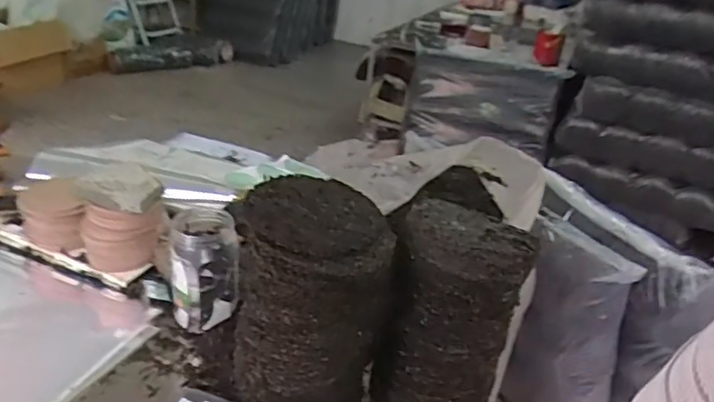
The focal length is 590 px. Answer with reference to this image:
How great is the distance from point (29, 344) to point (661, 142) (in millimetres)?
2504

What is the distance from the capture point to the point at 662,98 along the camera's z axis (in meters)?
2.559

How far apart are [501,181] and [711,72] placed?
158.1cm

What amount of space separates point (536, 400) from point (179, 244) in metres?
1.124

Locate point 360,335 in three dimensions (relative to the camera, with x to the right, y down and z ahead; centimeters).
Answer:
(0.6, 19.2, 84.0)

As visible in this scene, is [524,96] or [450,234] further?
[524,96]

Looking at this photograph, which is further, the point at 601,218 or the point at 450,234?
the point at 601,218

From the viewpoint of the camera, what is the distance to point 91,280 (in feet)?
3.995

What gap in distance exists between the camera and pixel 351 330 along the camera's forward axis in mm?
830

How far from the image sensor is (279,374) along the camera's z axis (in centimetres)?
85.0

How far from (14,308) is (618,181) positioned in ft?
8.101

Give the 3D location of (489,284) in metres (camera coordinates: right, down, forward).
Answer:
(0.186, 0.117, 0.823)

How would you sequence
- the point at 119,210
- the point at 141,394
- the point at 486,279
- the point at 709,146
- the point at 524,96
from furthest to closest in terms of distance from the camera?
the point at 524,96 > the point at 709,146 > the point at 119,210 > the point at 141,394 > the point at 486,279

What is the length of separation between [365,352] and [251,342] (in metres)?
0.167

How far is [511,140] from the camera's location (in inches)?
110.72

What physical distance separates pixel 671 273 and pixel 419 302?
2.335ft

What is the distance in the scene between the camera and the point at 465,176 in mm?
1494

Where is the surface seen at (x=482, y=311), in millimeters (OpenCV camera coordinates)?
(182, 161, 852)

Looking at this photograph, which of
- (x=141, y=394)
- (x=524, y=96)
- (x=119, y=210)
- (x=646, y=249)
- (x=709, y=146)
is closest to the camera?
(x=141, y=394)

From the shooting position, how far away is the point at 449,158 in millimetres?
1534

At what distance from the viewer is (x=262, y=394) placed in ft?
2.888

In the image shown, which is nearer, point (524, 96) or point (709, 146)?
point (709, 146)

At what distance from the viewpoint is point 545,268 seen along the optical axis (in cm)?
126.0
